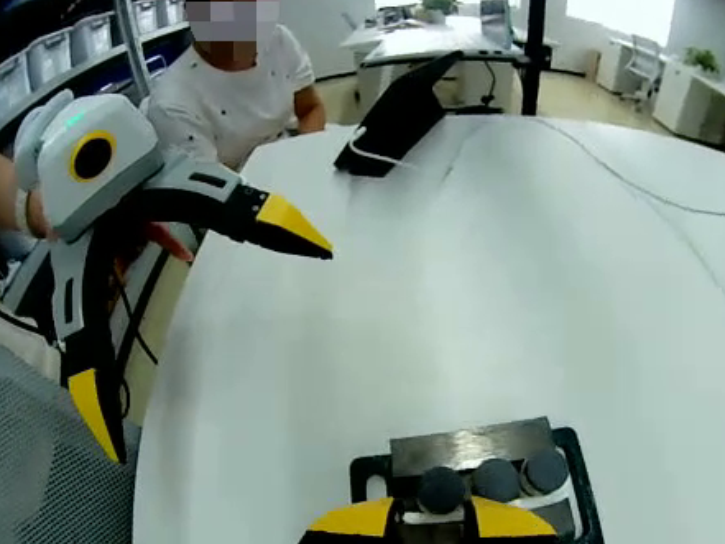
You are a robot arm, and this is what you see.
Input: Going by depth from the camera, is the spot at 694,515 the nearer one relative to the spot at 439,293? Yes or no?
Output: yes
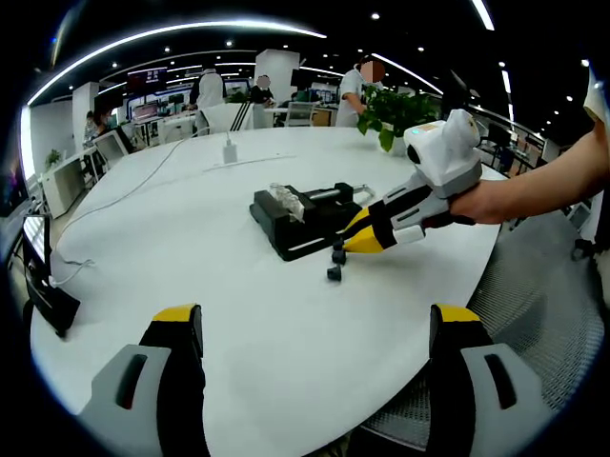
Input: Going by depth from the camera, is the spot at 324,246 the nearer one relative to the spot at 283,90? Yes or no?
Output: yes
